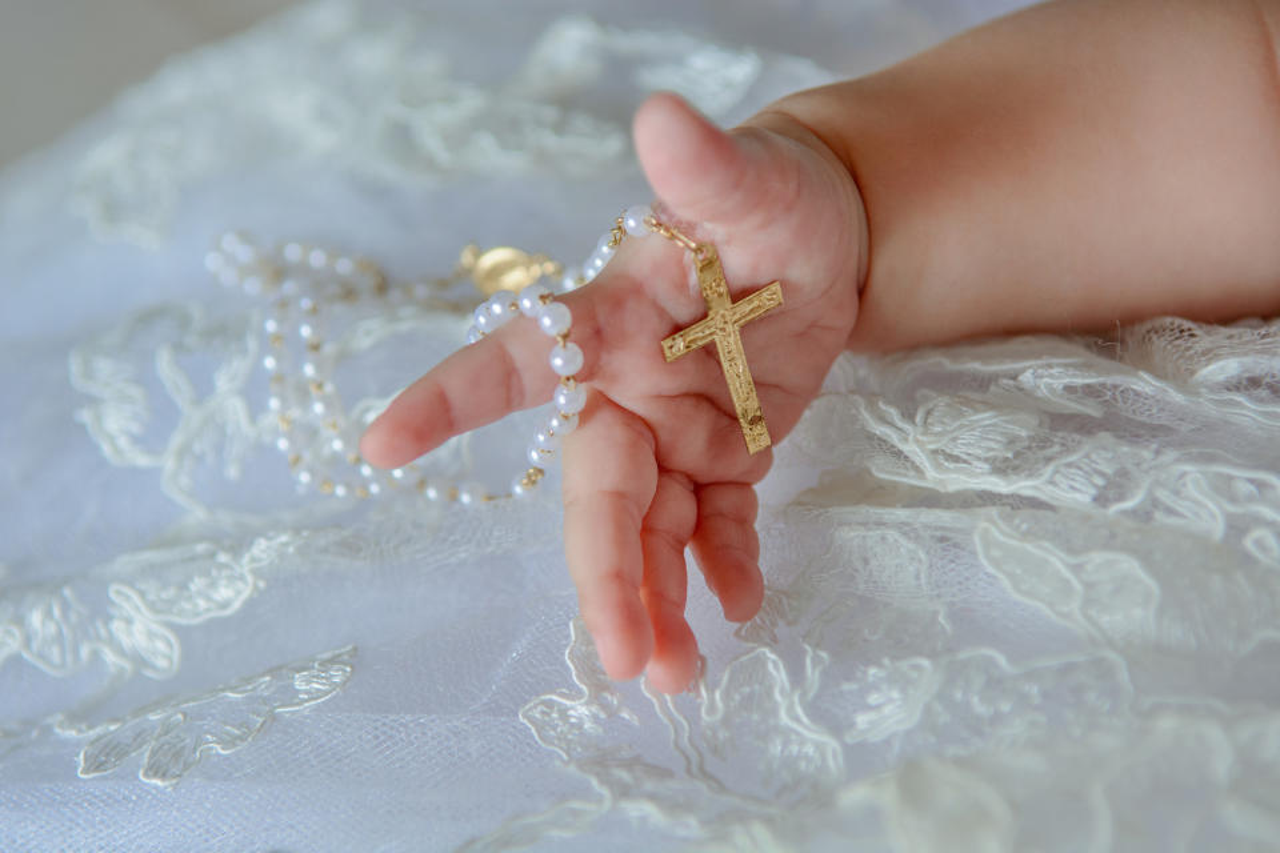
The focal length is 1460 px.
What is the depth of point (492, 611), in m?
0.220
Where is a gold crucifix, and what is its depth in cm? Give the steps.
Location: (727, 339)
Opposite edges: (706, 245), (754, 451)
Size in pixels = sqrt((754 - 706)**2 + (451 - 245)**2) = 212 px
Real size ~ 3.1 cm
Distance = focal length * real size / size in pixels = 1460 * 3.1 / 212 = 21.3 cm
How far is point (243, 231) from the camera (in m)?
0.305
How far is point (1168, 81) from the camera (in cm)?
24.7
